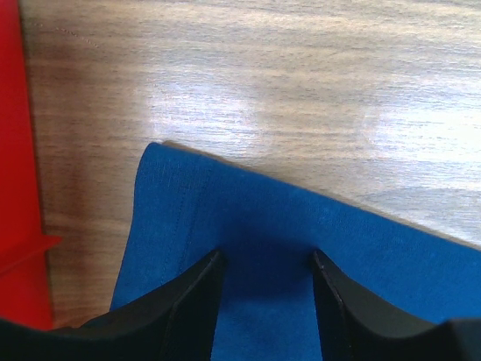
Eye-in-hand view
[INFO] jaw tips to the blue cloth near (199, 205) forward along the gripper's axis: 0.015 m
[INFO] the blue cloth near (199, 205) side-to-side offset relative to the gripper: 0.028 m to the left
